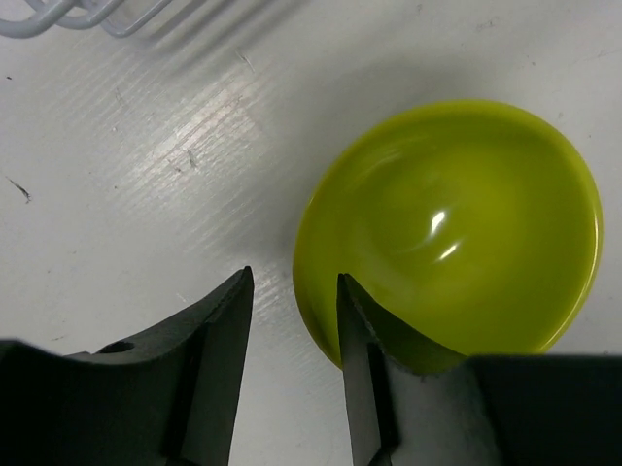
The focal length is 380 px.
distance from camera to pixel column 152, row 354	2.7 in
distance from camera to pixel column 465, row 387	1.4 in
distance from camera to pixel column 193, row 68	6.4 in
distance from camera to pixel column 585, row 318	8.4 in
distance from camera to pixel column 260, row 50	6.4 in
